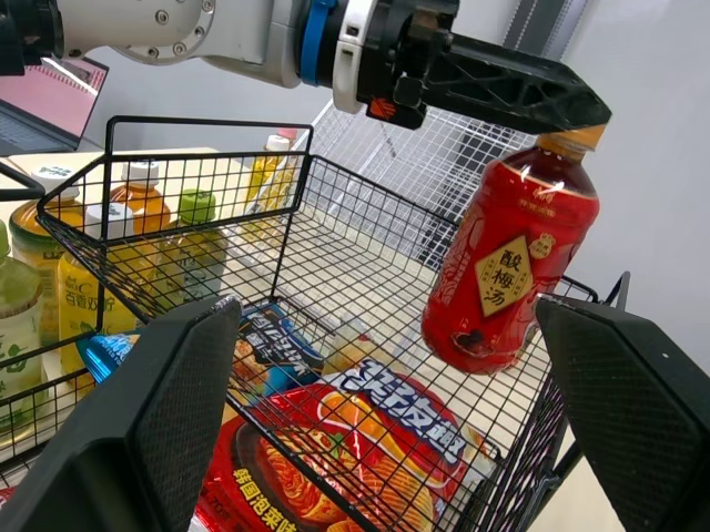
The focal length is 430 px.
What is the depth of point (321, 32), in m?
0.204
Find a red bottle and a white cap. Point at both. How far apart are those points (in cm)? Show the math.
Red bottle: pixel (534, 210), depth ≈ 18.9 cm
White cap: pixel (119, 213), depth ≈ 29.7 cm
Offset across the image ≈ 24.2 cm
Depth offset = 29.7 - 18.9 = 10.8 cm
Total distance = sqrt(offset across the image^2 + depth offset^2) = sqrt(24.2^2 + 10.8^2) = 26.5 cm
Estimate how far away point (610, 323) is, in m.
0.077
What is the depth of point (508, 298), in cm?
20.8
